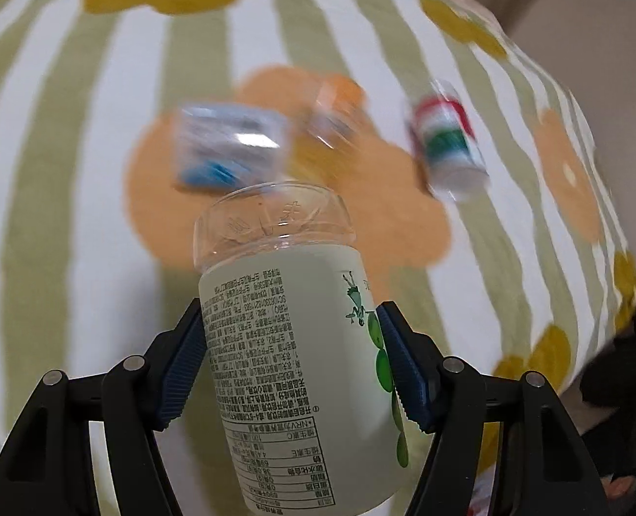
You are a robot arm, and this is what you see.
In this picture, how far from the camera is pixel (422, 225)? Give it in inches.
Roughly 10.3 inches.
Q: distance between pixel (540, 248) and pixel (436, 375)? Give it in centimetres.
That's roughly 36.2 centimetres.
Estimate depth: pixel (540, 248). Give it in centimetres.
It's 32.1 centimetres away.
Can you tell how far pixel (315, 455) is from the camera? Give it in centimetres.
Approximately 6.9 centimetres.
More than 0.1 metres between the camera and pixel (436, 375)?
No
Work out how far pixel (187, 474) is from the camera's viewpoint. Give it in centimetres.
Close to 14.5 centimetres.
